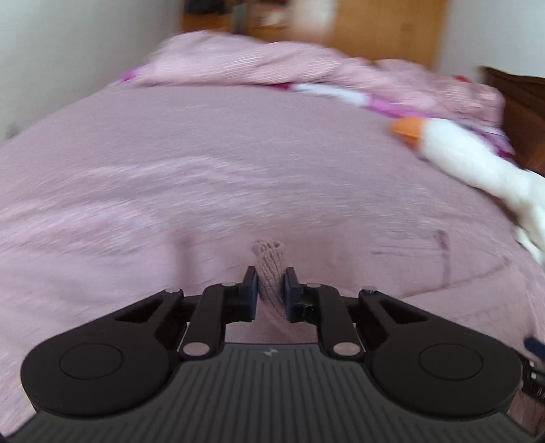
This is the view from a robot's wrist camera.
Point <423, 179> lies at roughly 1.5 ft from the camera.
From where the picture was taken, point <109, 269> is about 0.7 ft away.
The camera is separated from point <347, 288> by 0.7 ft.
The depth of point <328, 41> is 6.8 ft.
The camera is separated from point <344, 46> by 6.9 ft.
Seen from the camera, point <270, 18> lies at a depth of 7.0 ft.
